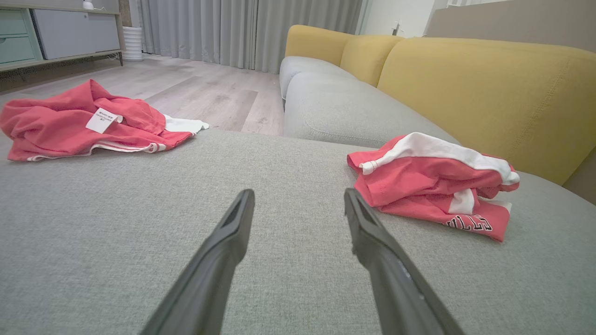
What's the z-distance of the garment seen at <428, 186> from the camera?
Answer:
263 millimeters
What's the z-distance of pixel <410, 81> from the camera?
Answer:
1195 millimeters
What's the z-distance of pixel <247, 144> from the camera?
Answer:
383 millimeters
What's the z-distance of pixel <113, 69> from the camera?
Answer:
2161 millimeters
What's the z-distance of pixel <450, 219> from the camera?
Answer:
251 millimeters
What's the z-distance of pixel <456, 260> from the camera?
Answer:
225 millimeters
